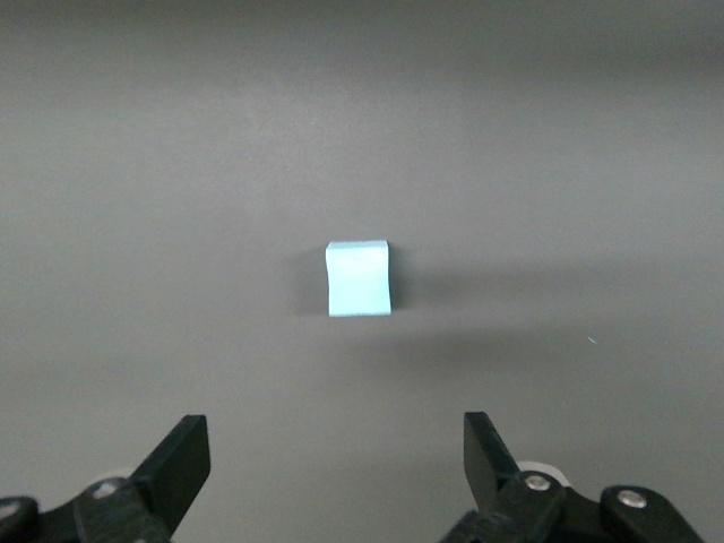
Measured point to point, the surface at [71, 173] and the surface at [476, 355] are 18 inches apart.
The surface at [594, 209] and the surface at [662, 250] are 3 inches apart.
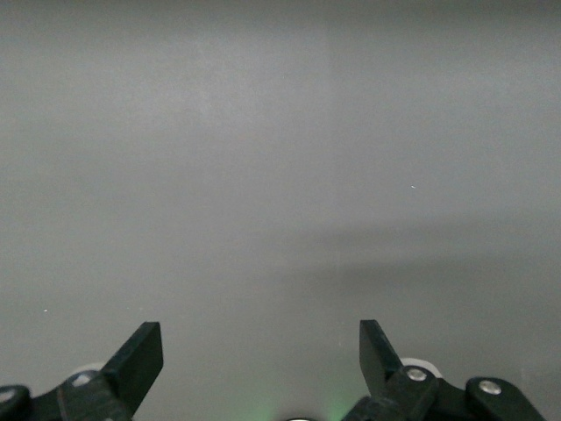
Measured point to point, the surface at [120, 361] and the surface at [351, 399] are 27 inches apart.
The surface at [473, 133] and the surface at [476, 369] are 18 inches apart.
